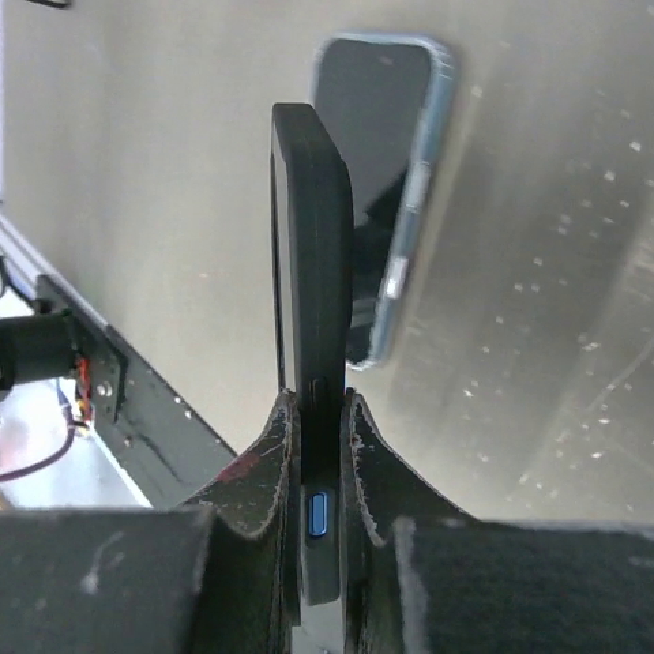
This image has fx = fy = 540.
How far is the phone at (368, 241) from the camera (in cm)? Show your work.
Physical span: about 14.9 cm
Edge pixels: (357, 368), (388, 34)
Apparent span = sqrt((388 - 357)^2 + (368 - 34)^2) = 335 px
Depth = focal length * physical span / apparent span = 540 * 14.9 / 335 = 24.0 cm
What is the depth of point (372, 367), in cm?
26.9
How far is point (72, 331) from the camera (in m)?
0.50
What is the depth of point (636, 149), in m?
0.18
